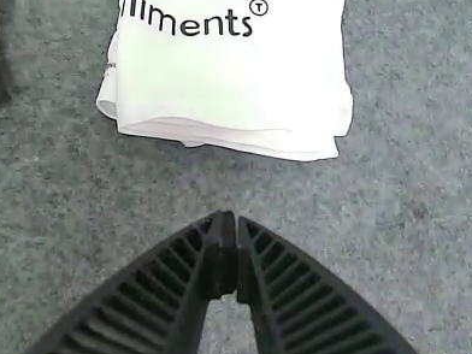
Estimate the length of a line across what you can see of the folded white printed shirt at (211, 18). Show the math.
True size ≈ 14.1 cm
Edges: (118, 5), (341, 37)
Apparent size = √((341 - 118)² + (37 - 5)²) = 225 px
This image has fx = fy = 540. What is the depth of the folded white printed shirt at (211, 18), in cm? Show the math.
Depth = focal length × true size / apparent size = 540 × 14.1 / 225 = 33.8 cm
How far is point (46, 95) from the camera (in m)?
0.297
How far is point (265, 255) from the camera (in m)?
0.120
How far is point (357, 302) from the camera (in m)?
0.101
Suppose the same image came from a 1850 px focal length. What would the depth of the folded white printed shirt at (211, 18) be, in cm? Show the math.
Depth = focal length × true size / apparent size = 1850 × 14.1 / 225 = 115.9 cm
